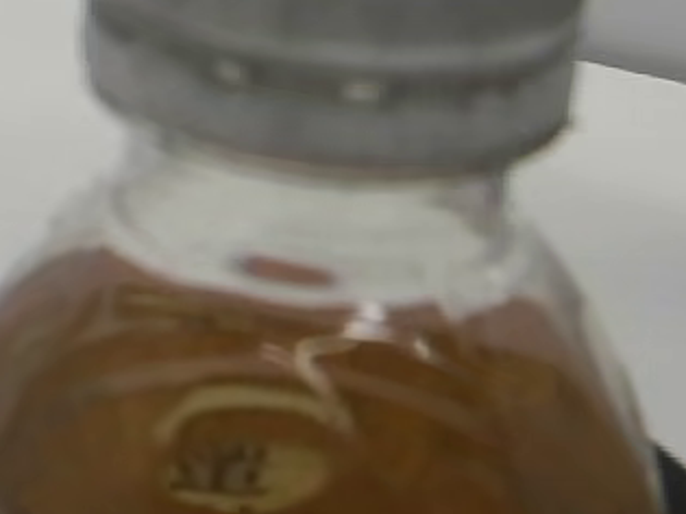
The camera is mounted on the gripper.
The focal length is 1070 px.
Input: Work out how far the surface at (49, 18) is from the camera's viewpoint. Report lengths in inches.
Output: 22.5 inches
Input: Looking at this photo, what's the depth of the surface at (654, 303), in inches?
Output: 15.7 inches
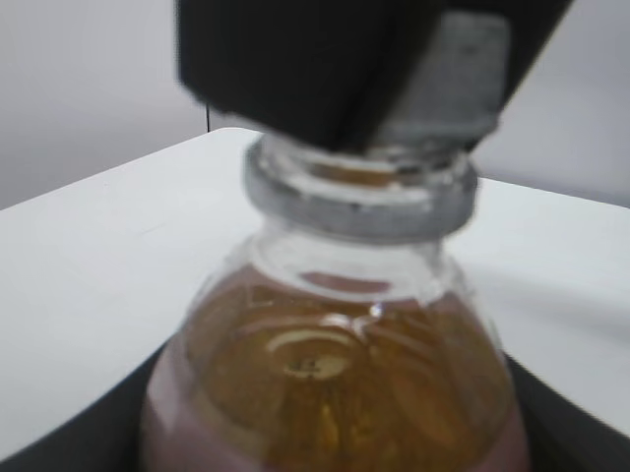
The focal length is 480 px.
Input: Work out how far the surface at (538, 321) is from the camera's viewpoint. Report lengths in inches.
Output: 13.5 inches
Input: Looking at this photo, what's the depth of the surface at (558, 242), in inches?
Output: 17.8 inches
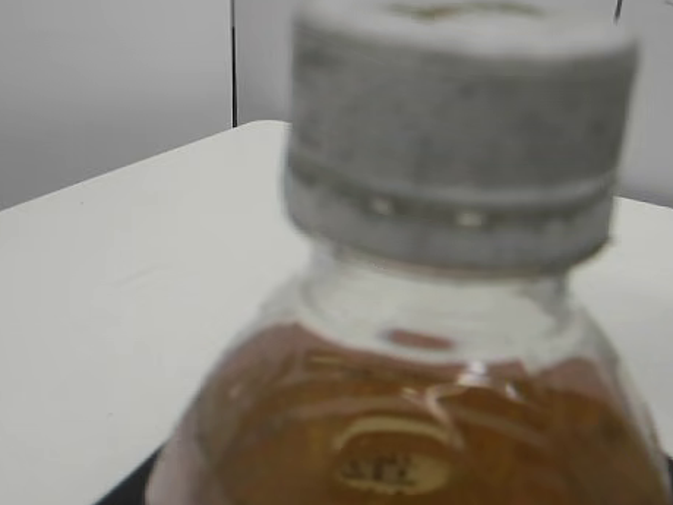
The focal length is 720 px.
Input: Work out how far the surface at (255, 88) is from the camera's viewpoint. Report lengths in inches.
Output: 30.8 inches
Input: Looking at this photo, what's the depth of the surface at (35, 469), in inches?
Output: 11.2 inches
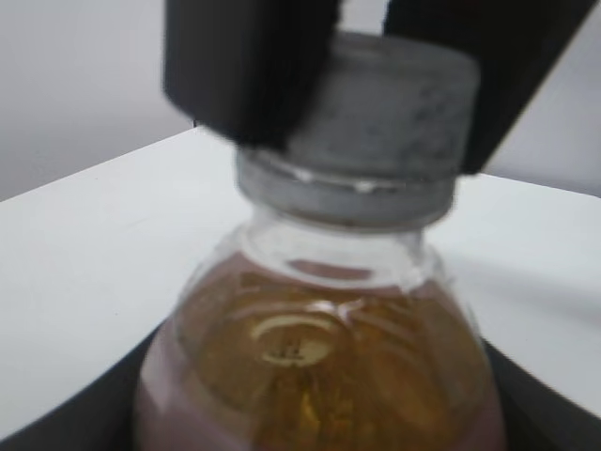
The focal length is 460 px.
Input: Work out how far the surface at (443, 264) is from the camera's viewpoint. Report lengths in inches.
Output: 15.0 inches
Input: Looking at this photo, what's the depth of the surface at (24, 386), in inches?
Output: 9.9 inches
